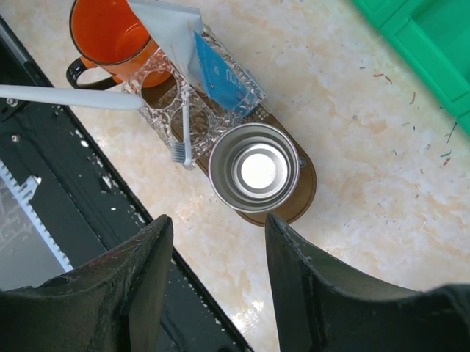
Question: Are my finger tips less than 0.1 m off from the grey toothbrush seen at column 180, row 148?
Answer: No.

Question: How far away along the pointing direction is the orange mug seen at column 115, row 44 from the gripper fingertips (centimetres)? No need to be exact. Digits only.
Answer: 27

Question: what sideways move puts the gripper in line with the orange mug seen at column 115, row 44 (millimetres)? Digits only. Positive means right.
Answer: -124

